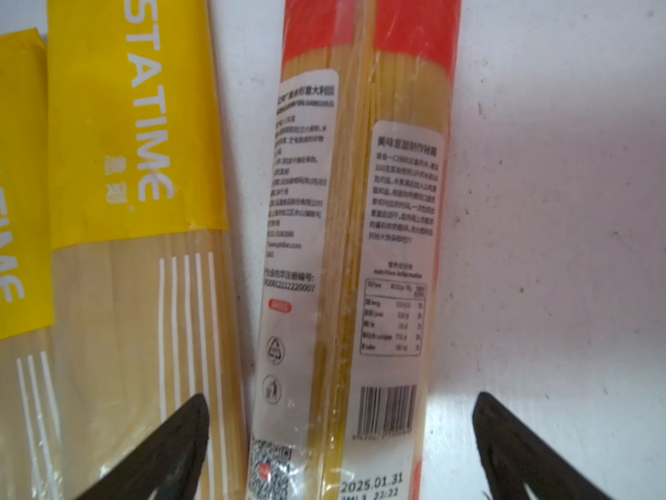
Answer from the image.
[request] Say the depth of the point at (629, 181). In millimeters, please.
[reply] Around 135mm.
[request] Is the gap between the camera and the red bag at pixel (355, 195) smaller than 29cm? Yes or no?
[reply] Yes.
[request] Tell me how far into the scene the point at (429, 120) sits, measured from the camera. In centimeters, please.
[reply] Around 12.3cm.
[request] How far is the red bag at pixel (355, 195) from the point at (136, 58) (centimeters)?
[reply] Around 12.5cm.
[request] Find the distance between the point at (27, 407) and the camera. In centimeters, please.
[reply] Around 13.6cm.
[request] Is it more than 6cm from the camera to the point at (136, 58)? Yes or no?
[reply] Yes.
